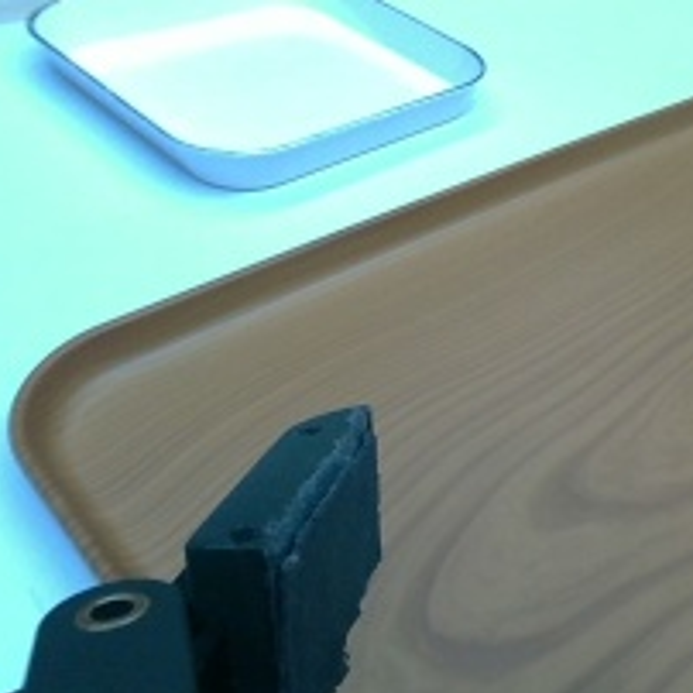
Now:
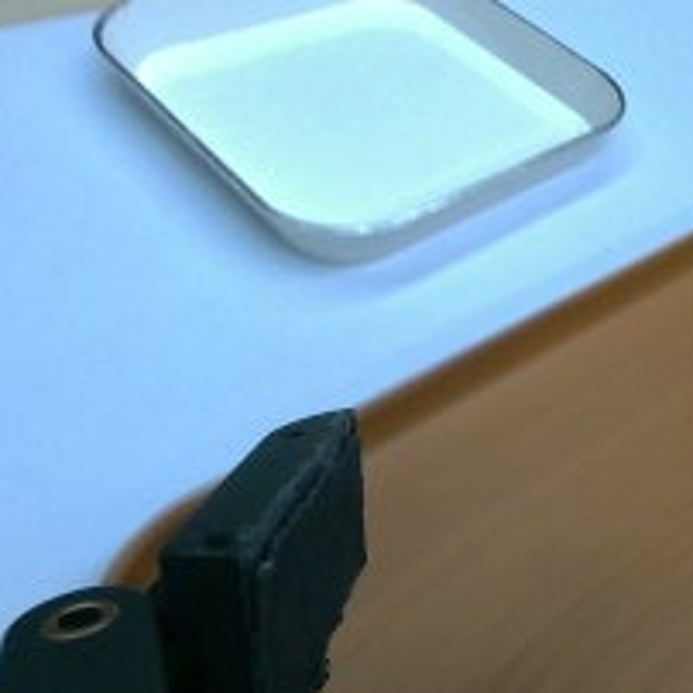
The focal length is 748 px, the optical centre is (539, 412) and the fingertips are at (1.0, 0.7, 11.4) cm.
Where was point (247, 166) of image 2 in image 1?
[157, 114]
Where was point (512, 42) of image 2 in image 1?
[394, 33]
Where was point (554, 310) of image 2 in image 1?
[412, 206]
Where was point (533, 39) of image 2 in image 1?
[412, 29]
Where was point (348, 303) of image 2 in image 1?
[244, 215]
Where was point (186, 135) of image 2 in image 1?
[105, 92]
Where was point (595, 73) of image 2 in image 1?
[461, 50]
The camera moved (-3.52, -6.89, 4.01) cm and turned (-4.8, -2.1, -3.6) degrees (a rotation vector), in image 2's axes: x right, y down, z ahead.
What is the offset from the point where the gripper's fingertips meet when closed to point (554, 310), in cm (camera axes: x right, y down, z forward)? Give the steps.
In image 1: (412, 206)
Lens distortion: small
Without the rotation = (412, 206) rotated by (4.8, 2.1, 3.6) degrees = (452, 131)
Parallax in y = 131 − 310 = -179 px
Pixels from centre = 131 − 412 = -281 px
Depth = (focal length × move down − pixels from centre × move ahead) ÷ parallax = (748 × (-6.89) − (-281) × 4.01) ÷ (-179) = (-5153.72 − (-1126.81)) ÷ (-179) = -4026.91 ÷ (-179) = 22.5 cm
Right of the camera = (x − centre x) × depth ÷ focal length = (554 − 539) × 22.5 ÷ 748 = 0.5 cm
Down from the camera = (y − centre y) × depth ÷ focal length = (310 − 412) × 22.5 ÷ 748 = -3.1 cm
From the fingertips = (right, down, depth) − fingertips = (0.5, -3.1, 22.5) − (1.0, 0.7, 11.4) = (-0.5, -3.8, 11.1) cm
Would the fingertips close on that exact spot? no
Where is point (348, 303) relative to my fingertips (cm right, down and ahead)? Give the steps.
In image 1: (244, 215)
Lens distortion: small
Without the rotation = (244, 215) rotated by (4.8, 2.1, 3.6) degrees = (283, 132)
Parallax in y = 132 − 303 = -171 px
Pixels from centre = 132 − 412 = -280 px
Depth = (focal length × move down − pixels from centre × move ahead) ÷ parallax = (748 × (-6.89) − (-280) × 4.01) ÷ (-171) = (-5153.72 − (-1122.8)) ÷ (-171) = -4030.92 ÷ (-171) = 23.6 cm
Right of the camera = (x − centre x) × depth ÷ focal length = (348 − 539) × 23.6 ÷ 748 = -6.0 cm
Down from the camera = (y − centre y) × depth ÷ focal length = (303 − 412) × 23.6 ÷ 748 = -3.4 cm
From the fingertips = (right, down, depth) − fingertips = (-6.0, -3.4, 23.6) − (1.0, 0.7, 11.4) = (-7.0, -4.1, 12.2) cm
Would the fingertips close on that exact spot? no
